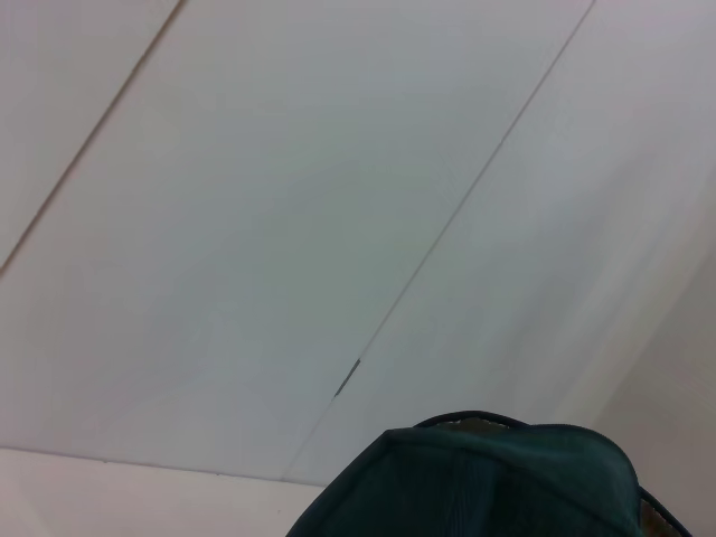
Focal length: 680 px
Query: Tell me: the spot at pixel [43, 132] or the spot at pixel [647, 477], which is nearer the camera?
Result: spot at pixel [43, 132]
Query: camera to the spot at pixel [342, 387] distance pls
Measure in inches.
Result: 27.3
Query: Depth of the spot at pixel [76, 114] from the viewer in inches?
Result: 14.3
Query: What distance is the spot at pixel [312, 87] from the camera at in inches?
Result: 18.6
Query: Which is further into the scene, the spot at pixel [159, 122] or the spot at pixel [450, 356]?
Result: spot at pixel [450, 356]
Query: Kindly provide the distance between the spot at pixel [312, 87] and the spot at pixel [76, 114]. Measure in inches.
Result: 6.6
